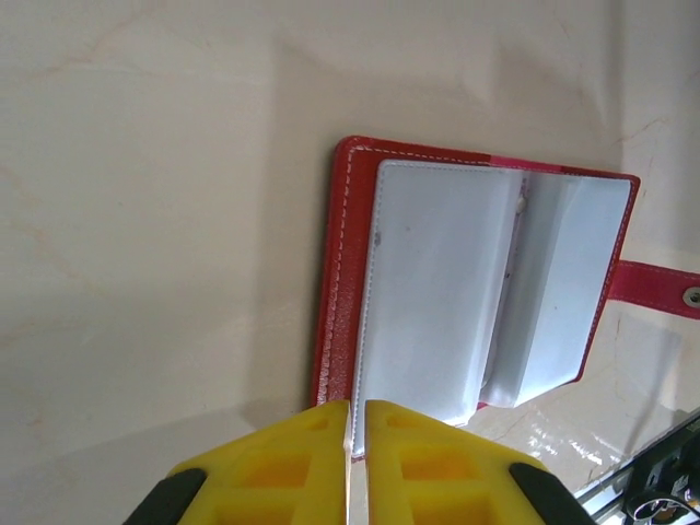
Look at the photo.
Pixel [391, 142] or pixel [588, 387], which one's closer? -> Pixel [391, 142].
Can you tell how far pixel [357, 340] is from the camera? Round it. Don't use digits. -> Thirteen centimetres.
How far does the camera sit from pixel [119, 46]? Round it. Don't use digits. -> Eight centimetres.
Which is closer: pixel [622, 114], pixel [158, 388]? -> Pixel [158, 388].
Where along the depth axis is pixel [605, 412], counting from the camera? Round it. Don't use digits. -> Twenty-six centimetres.
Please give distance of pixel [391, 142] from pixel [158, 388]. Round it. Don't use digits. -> Nine centimetres.
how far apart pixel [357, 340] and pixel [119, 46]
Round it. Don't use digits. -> Nine centimetres.
